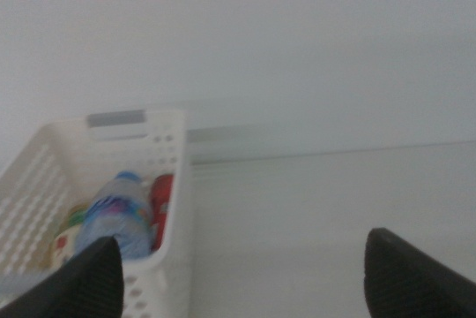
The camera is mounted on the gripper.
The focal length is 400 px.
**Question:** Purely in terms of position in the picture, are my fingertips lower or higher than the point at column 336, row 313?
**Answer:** Higher.

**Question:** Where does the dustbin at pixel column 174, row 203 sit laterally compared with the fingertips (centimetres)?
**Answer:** 5.0 cm left.

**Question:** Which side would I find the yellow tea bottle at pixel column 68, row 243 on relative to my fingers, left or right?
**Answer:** Left.

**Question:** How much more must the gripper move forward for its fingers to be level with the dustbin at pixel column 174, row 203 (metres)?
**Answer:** 0.182 m.

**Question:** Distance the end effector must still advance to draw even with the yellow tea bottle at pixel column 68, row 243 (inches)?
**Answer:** 10.6 in.

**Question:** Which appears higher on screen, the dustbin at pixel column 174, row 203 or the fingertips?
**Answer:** The dustbin at pixel column 174, row 203.

